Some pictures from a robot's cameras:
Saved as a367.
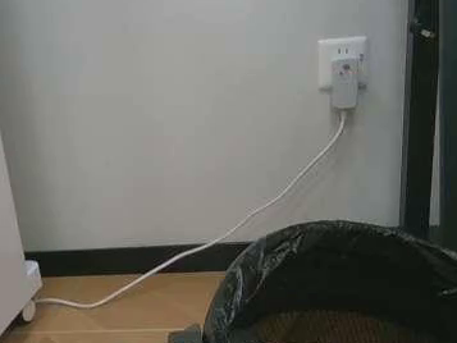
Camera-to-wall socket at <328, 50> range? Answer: 92.8 cm
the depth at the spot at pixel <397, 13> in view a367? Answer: 91.7 cm
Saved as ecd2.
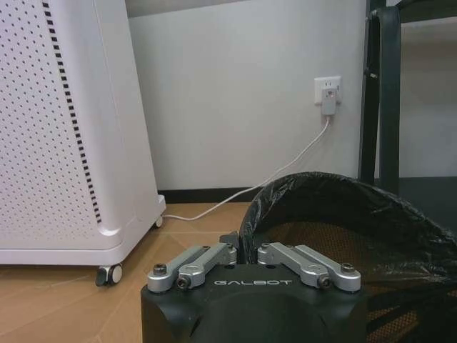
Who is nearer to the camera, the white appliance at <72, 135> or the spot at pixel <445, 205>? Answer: the white appliance at <72, 135>
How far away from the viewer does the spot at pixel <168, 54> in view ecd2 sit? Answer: 95.7 cm
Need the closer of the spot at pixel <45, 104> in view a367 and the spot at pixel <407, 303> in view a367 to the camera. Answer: the spot at pixel <407, 303> in view a367
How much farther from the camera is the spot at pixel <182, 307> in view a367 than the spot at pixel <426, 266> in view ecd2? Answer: 61.2 cm
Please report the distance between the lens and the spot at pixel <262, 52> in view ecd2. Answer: 91.5 cm
